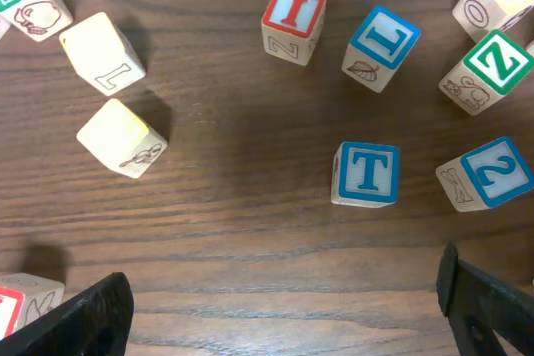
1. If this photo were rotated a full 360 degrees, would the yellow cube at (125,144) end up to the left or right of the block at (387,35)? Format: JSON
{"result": "left"}
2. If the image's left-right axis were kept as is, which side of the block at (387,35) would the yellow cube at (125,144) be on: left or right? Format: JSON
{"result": "left"}
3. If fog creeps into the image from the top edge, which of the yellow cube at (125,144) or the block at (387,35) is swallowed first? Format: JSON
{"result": "the block"}
